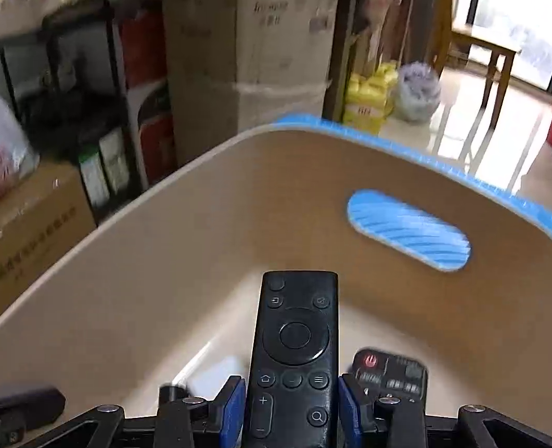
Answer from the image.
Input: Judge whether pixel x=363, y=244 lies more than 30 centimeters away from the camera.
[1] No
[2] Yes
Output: [1] No
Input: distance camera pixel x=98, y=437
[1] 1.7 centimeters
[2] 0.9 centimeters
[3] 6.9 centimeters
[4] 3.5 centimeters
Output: [3] 6.9 centimeters
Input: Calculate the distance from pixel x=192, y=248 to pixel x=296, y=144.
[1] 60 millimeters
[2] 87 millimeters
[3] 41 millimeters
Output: [2] 87 millimeters
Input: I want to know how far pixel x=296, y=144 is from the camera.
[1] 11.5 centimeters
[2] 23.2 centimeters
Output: [2] 23.2 centimeters
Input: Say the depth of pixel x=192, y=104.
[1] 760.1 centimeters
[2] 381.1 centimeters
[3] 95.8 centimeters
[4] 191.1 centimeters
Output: [3] 95.8 centimeters
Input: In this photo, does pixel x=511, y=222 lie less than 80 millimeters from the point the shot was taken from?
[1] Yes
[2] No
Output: [2] No
